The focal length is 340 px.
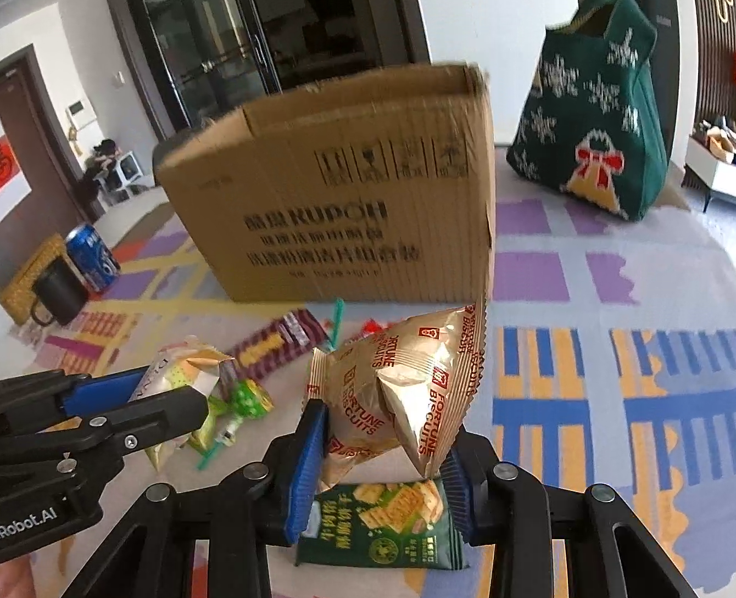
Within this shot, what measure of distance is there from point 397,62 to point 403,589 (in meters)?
1.651

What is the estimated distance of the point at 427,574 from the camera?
0.124 metres

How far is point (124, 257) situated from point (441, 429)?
63.7 centimetres

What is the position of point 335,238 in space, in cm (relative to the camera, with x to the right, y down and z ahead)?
(-2.1, -4.0, 21.9)

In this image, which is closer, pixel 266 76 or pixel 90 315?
pixel 90 315

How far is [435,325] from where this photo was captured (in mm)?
103

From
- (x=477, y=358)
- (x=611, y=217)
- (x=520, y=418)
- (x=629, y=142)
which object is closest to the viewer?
(x=477, y=358)

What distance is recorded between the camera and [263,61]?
123.6 centimetres

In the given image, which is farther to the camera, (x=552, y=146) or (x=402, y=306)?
(x=552, y=146)

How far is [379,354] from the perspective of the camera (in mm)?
99

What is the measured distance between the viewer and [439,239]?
0.201 m

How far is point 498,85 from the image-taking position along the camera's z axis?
1040 mm

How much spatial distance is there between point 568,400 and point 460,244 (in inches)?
4.60

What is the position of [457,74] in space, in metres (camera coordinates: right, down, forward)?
(0.073, -0.191, 0.234)

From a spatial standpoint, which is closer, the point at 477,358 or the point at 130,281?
the point at 477,358

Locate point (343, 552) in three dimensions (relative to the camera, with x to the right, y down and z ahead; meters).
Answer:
(-0.014, 0.124, 0.132)

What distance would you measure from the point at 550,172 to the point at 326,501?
1.154 feet

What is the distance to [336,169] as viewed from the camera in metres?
0.179

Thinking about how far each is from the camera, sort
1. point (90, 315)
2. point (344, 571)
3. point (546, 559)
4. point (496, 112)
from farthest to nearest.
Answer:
point (496, 112)
point (90, 315)
point (344, 571)
point (546, 559)

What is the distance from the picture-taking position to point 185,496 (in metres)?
0.064

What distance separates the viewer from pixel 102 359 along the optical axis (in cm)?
30.5

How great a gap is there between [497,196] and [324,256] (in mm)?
214

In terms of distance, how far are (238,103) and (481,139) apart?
5.825 feet
